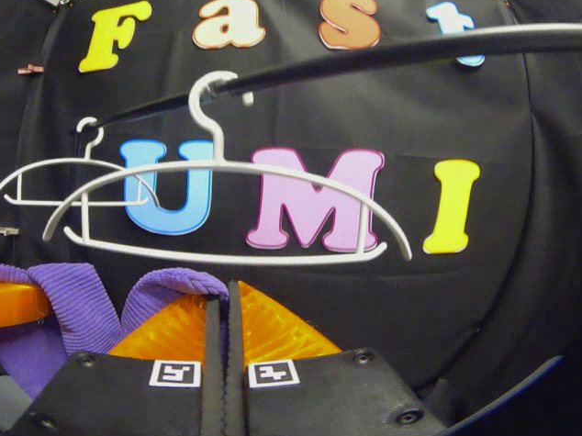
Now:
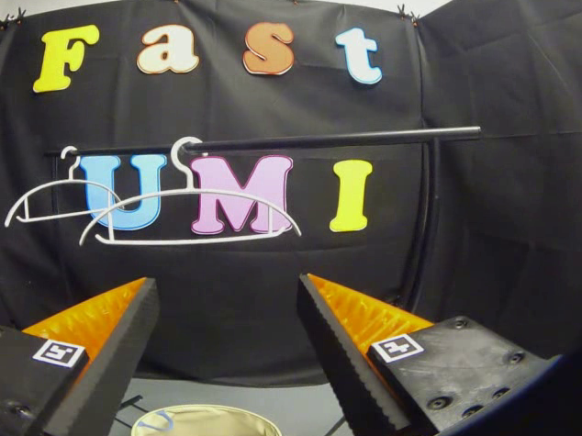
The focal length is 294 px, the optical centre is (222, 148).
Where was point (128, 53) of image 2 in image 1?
[182, 28]
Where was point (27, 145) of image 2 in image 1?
[67, 127]
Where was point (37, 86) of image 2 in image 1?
[83, 66]
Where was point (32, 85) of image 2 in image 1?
[78, 65]
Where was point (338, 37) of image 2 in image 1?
[428, 10]
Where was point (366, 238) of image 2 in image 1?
[462, 261]
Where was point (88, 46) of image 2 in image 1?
[139, 22]
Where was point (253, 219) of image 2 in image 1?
[328, 233]
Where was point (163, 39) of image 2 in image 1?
[223, 11]
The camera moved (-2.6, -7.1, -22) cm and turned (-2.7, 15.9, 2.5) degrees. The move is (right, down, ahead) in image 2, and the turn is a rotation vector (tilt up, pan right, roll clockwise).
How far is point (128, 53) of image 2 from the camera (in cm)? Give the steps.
Same point in image 1: (182, 28)
Lens distortion: too large to triangulate
Estimated depth ≈ 100.7 cm
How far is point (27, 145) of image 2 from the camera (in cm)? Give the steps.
Same point in image 1: (67, 127)
Lens distortion: too large to triangulate
Estimated depth ≈ 97.0 cm
